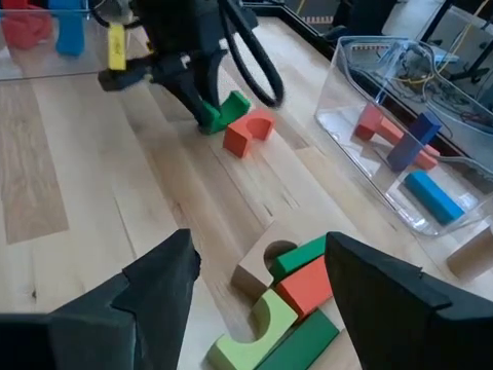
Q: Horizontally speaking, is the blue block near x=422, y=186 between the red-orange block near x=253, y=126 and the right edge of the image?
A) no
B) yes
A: B)
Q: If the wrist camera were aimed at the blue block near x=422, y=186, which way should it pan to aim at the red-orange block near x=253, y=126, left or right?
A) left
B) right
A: A)
